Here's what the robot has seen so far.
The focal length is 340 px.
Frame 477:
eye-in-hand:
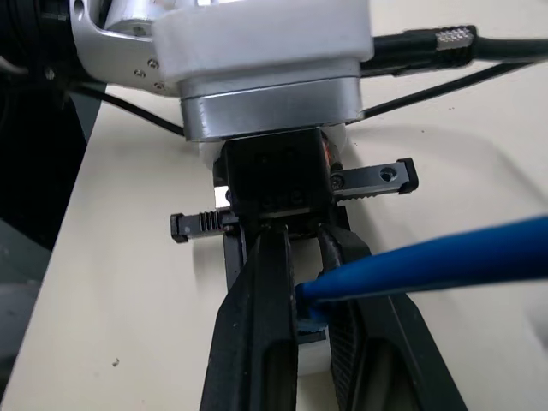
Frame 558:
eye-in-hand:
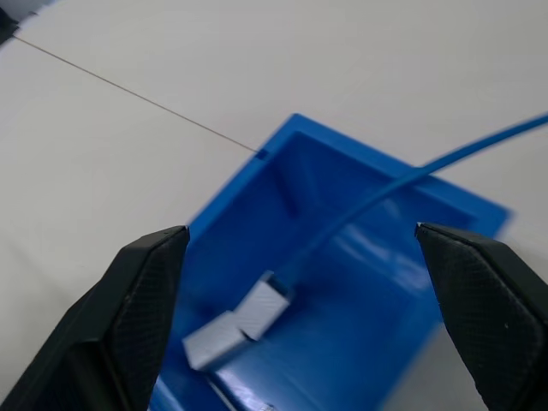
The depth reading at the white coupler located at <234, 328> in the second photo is 0.201 m.
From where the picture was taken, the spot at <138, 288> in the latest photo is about 0.066 m away.
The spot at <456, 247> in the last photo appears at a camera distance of 0.080 m.
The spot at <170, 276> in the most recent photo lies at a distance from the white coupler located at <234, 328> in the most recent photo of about 0.129 m.
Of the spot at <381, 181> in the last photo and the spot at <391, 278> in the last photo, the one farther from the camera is the spot at <391, 278> in the last photo.
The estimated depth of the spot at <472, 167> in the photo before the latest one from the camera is 0.191 m.
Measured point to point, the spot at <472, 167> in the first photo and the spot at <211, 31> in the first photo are 0.177 m apart.
